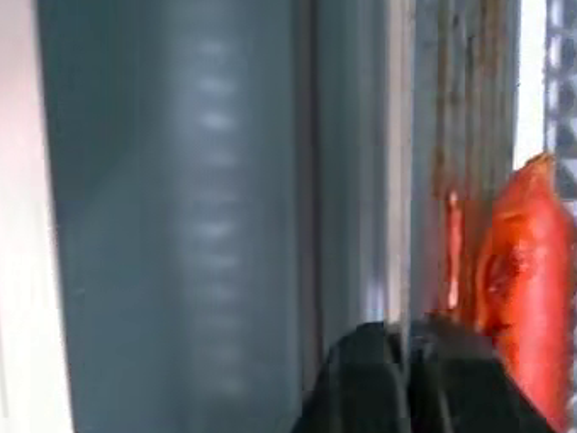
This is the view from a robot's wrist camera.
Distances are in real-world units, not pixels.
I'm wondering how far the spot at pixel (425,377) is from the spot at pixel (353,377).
0.8 cm

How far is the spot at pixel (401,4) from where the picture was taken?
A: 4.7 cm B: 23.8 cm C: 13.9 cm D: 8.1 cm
D

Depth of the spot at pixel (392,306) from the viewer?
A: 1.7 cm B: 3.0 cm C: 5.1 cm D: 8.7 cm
D

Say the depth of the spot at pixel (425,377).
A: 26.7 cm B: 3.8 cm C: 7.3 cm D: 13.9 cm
C

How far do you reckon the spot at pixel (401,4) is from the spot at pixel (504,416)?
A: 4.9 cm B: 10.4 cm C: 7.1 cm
A

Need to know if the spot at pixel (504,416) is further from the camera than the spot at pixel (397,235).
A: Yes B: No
B

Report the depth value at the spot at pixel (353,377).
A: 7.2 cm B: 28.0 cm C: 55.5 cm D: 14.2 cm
A

